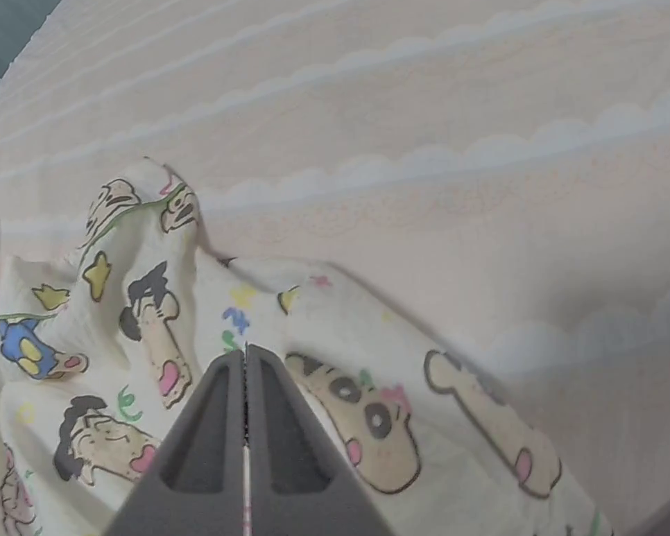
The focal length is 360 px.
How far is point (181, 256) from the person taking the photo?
0.151 meters

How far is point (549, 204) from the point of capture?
0.431 feet

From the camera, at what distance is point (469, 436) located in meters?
0.097

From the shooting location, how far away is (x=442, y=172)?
149 millimetres

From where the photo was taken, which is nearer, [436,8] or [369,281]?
[369,281]

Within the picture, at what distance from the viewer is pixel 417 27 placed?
0.179 m

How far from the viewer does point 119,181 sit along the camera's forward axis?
18.1 centimetres

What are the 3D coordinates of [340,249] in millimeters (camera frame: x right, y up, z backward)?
(2, 7, -151)

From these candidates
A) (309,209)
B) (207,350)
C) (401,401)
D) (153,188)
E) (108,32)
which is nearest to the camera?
(401,401)

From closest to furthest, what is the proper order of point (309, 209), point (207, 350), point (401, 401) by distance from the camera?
point (401, 401), point (207, 350), point (309, 209)

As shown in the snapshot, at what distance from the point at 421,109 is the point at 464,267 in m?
0.078

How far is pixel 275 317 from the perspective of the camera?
0.374 feet

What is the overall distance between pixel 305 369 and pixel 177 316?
61mm

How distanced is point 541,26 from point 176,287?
219mm

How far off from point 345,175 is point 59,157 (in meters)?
0.285

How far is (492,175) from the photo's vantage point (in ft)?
0.465

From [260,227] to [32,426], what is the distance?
159mm

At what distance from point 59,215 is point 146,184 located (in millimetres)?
105

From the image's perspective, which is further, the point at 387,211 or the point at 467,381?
the point at 387,211

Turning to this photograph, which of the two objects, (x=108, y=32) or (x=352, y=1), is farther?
(x=108, y=32)

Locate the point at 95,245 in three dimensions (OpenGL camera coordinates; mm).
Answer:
(-115, 6, -150)

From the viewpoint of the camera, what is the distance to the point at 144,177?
0.632ft

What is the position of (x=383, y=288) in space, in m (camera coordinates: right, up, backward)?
(0.018, -0.008, -0.140)
